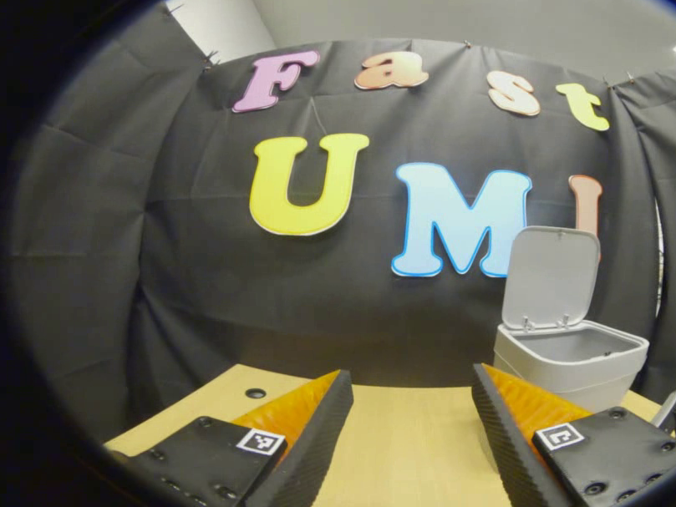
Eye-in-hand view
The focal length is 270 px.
point <249, 337> observed depth ... 0.81 meters
distance from camera to point <426, 327> ... 0.69 meters
distance between point <426, 327> and point <534, 217> ... 0.52 meters
